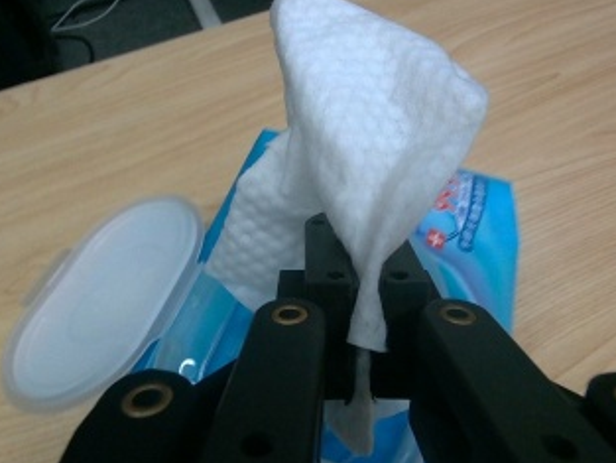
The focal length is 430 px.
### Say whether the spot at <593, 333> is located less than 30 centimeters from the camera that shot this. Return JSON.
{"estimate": true}

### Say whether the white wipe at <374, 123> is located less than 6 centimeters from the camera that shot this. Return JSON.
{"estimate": false}

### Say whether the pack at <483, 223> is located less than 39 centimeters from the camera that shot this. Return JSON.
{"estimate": true}

